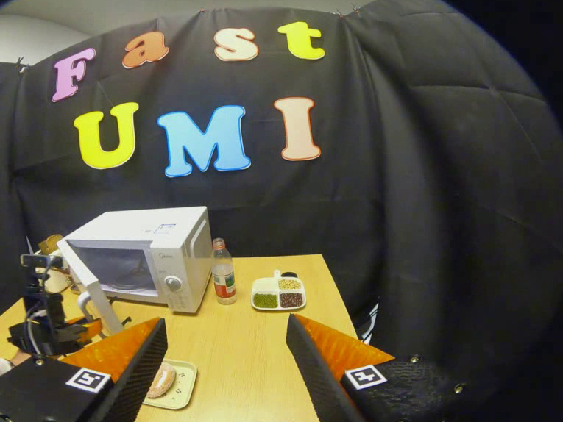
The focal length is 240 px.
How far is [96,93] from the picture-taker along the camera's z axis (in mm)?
661

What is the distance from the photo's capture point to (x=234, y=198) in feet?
2.849

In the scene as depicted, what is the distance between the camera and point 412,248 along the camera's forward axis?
2.375 ft

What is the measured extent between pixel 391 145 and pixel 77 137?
129.0 cm

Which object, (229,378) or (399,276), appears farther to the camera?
(399,276)

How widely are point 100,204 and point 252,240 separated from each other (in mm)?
684

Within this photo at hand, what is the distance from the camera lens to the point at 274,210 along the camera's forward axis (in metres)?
0.898

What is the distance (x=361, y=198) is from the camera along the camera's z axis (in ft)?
3.031

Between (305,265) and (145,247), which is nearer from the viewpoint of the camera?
(145,247)

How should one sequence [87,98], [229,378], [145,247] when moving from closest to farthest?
[229,378]
[145,247]
[87,98]

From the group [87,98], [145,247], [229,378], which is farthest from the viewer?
[87,98]

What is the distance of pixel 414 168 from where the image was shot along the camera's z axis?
710 mm

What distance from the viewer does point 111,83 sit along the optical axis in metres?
0.668

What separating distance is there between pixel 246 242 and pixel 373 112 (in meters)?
0.812

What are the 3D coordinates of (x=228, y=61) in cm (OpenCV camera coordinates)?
(-16.1, -68.2, 74.2)

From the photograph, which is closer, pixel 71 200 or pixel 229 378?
pixel 229 378

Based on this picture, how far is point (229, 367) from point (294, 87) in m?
1.025

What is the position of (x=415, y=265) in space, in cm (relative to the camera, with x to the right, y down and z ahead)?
(48.2, 19.9, 70.5)

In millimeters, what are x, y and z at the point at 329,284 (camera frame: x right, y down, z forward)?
(158, 250, 690)

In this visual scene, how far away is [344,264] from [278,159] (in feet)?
1.855

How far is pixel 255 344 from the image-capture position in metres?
0.463

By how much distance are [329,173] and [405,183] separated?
298mm

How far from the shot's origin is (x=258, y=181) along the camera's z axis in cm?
86.6
